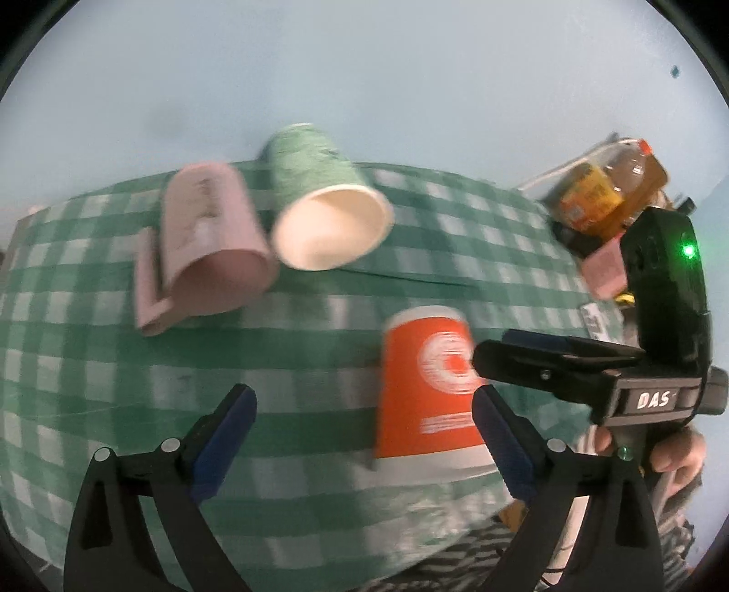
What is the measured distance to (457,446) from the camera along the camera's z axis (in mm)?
125

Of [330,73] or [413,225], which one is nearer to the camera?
[330,73]

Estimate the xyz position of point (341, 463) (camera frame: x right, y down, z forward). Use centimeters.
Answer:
(-1.5, 10.9, 17.3)

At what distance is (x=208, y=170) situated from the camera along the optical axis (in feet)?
0.51

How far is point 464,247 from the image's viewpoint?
0.989 feet

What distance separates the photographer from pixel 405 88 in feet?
0.72

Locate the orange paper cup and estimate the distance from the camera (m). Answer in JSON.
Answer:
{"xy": [424, 392], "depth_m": 0.147}

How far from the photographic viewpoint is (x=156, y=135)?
0.18 metres

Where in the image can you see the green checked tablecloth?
[91,346]

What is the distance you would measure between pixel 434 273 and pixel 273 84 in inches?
9.58

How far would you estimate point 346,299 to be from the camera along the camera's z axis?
0.23 meters

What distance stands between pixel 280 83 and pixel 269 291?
19.3 centimetres

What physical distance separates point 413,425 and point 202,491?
110mm

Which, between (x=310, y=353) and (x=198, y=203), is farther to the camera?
(x=310, y=353)

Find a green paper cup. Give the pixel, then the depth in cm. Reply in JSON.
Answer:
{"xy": [319, 210], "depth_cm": 23.3}

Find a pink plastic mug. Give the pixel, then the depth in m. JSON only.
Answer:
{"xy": [205, 246], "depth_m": 0.132}

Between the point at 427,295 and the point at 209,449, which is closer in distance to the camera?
the point at 209,449

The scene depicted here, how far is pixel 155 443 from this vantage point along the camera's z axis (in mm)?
135

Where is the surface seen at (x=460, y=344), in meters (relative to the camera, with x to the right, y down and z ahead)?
(0.060, 0.023, 0.165)

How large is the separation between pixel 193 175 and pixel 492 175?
40.6 cm

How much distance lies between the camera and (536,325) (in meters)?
0.29
